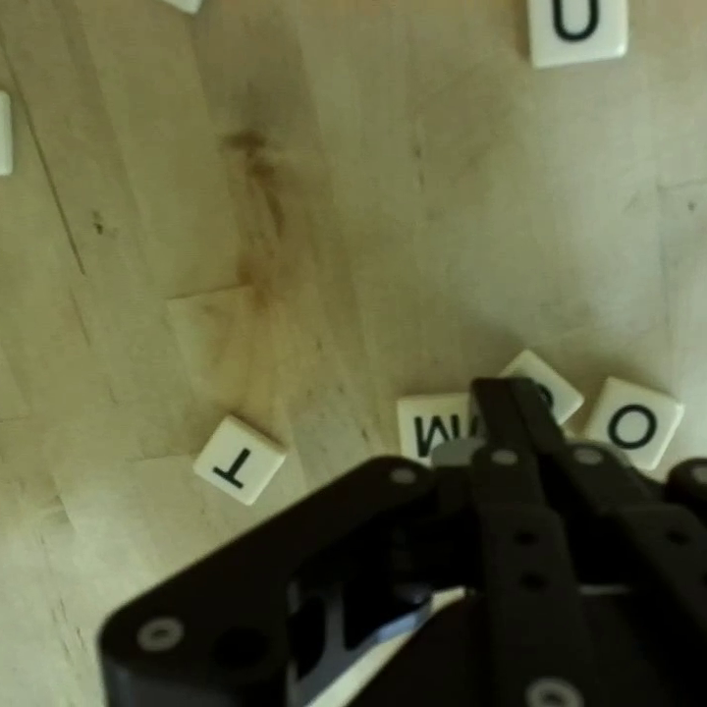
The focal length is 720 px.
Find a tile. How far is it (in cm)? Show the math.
Location: (560, 391)
Edge pixels: (511, 361), (576, 410)
Size in pixels = √((576 - 511)² + (410 - 361)²) = 81 px
Real size ≈ 2.0 cm
Depth = focal length · real size / size in pixels = 720 · 2.0 / 81 = 17.8 cm
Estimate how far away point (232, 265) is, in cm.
17.2
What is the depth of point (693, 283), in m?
0.161
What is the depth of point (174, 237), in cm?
17.1
